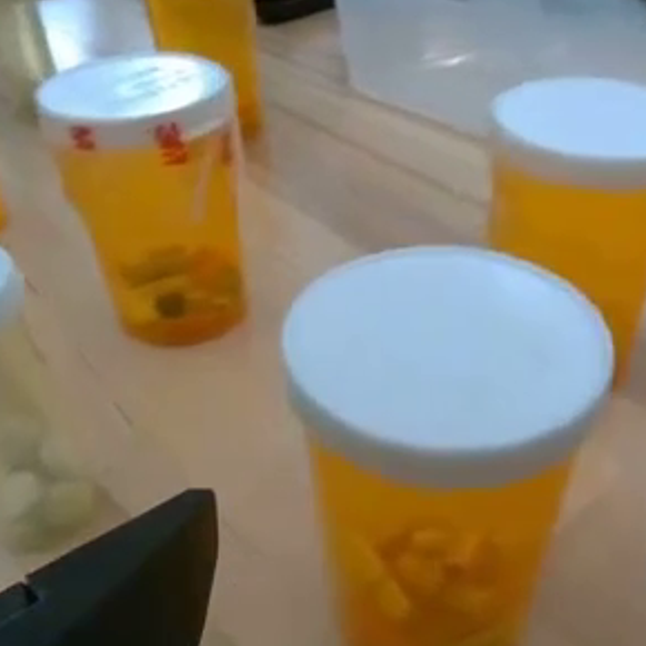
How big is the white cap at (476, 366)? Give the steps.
Real size ≈ 4.2 cm
Opposite edges: (286, 366), (613, 366)
Apparent size = 613 - 286 = 327 px
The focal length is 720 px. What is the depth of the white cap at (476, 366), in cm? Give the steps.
Depth = focal length * real size / apparent size = 720 * 4.2 / 327 = 9.2 cm
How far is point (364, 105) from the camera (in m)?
0.331
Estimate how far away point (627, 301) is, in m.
0.168
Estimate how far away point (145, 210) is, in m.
0.175
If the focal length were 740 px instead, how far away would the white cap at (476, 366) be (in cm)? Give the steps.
Depth = focal length * real size / apparent size = 740 * 4.2 / 327 = 9.5 cm
